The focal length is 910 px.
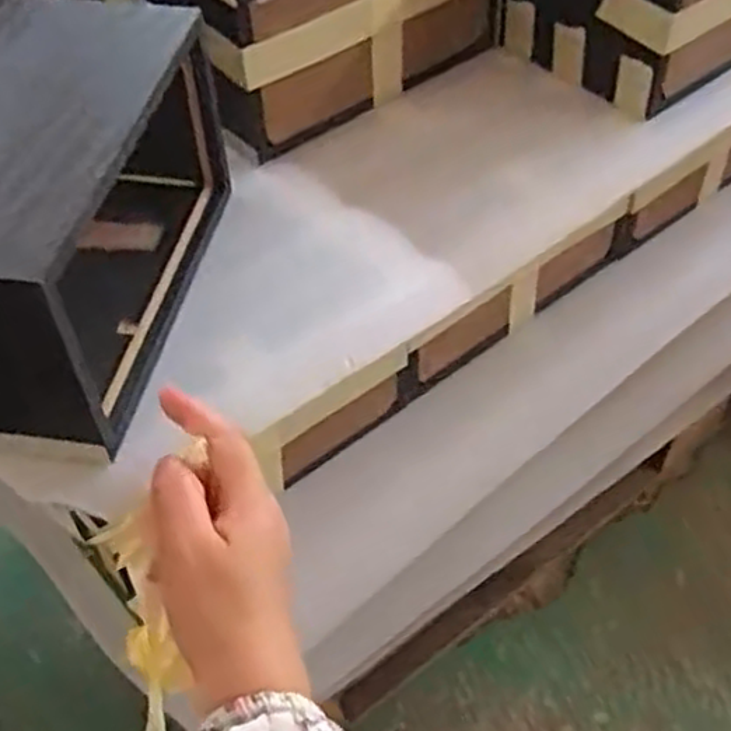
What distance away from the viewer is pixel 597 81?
0.631 m

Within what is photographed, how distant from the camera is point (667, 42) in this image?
578 mm

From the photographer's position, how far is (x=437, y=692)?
2.809 ft

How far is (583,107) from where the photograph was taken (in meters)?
0.632

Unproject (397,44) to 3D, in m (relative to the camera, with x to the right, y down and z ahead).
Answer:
(0.022, -0.208, 0.628)

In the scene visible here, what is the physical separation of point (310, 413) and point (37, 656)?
53.1 centimetres

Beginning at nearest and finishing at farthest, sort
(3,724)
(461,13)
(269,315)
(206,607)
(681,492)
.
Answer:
(206,607) → (269,315) → (461,13) → (3,724) → (681,492)

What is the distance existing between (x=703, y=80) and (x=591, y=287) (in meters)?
0.156

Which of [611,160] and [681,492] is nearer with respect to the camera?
[611,160]

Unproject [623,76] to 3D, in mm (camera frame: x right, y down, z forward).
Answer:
(169, -186, 616)

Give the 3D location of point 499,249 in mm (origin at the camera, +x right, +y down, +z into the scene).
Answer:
(77, -64, 528)

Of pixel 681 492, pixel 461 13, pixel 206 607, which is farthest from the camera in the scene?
pixel 681 492

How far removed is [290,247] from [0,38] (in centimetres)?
17.6

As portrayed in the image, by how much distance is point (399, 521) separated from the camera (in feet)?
1.776

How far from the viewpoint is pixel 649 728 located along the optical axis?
0.788 meters

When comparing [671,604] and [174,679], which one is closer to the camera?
[174,679]

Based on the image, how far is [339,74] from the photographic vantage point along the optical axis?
60.6 cm

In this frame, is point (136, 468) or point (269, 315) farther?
point (269, 315)

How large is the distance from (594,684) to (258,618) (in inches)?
23.38

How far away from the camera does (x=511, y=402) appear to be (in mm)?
581

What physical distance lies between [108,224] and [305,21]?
16.9 cm

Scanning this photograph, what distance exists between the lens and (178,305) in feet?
1.624

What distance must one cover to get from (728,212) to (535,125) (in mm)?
213
